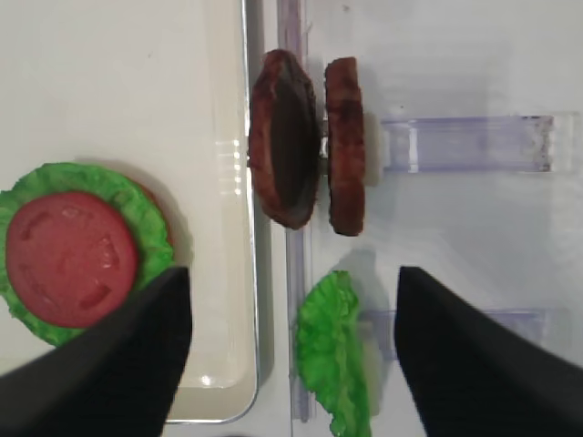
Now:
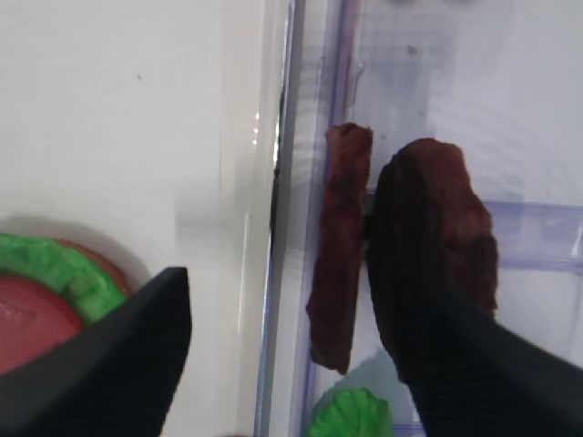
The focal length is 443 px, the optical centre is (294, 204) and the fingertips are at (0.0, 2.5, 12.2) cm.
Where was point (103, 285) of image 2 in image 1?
[136, 194]
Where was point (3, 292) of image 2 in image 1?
[71, 200]
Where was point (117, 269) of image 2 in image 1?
[149, 192]
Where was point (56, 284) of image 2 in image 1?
[105, 195]
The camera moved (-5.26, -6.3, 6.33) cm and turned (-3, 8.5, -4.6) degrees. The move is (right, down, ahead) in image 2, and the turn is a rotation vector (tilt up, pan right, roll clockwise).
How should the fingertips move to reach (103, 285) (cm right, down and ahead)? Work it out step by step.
Match in image 1: (136, 194)
Lens distortion: small
Without the rotation = (136, 194) rotated by (3, -8.5, 4.6) degrees = (59, 153)
Disparity in y = 153 - 285 = -132 px
Pixels from centre = 153 - 204 = -51 px
Depth = (focal length * move down - pixels from centre * move ahead) / disparity = (443 * (-6.3) - (-51) * 6.33) / (-132) = (-2790.9 - (-322.83)) / (-132) = -2468.07 / (-132) = 18.7 cm
Right of the camera = (x - centre x) * depth / focal length = (103 - 294) * 18.7 / 443 = -8.1 cm
Down from the camera = (y - centre y) * depth / focal length = (285 - 204) * 18.7 / 443 = 3.4 cm
Offset = (right, down, depth) - fingertips = (-8.1, 3.4, 18.7) - (0.0, 2.5, 12.2) = (-8.1, 0.9, 6.5) cm
Would closing now pinch that exact spot? no
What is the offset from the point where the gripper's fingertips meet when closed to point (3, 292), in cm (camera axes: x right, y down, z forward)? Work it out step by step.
Match in image 1: (71, 200)
Lens distortion: small
Without the rotation = (71, 200) rotated by (3, -8.5, 4.6) degrees = (-17, 153)
Disparity in y = 153 - 292 = -139 px
Pixels from centre = 153 - 204 = -51 px
Depth = (focal length * move down - pixels from centre * move ahead) / disparity = (443 * (-6.3) - (-51) * 6.33) / (-139) = (-2790.9 - (-322.83)) / (-139) = -2468.07 / (-139) = 17.8 cm
Right of the camera = (x - centre x) * depth / focal length = (3 - 294) * 17.8 / 443 = -11.7 cm
Down from the camera = (y - centre y) * depth / focal length = (292 - 204) * 17.8 / 443 = 3.5 cm
Offset = (right, down, depth) - fingertips = (-11.7, 3.5, 17.8) - (0.0, 2.5, 12.2) = (-11.7, 1.0, 5.6) cm
Would closing now pinch that exact spot? no
